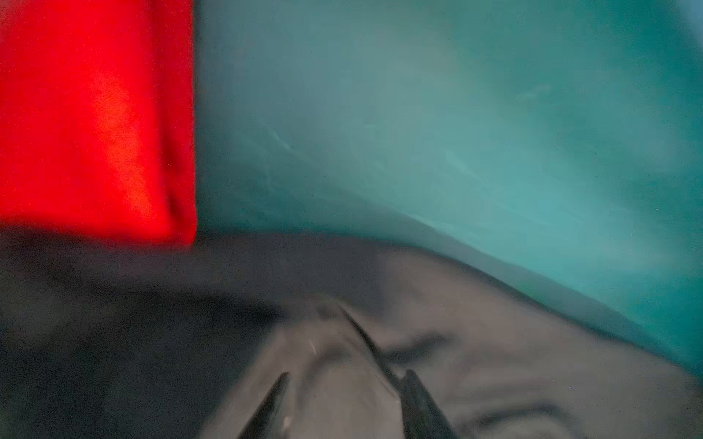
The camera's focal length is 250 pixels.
the surface at (337, 49) z distance from camera	10 centimeters
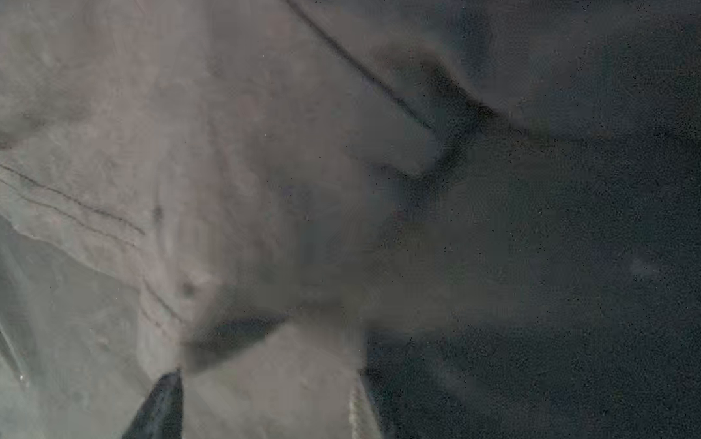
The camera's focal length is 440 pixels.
the surface at (404, 76) z distance from camera	8 centimeters
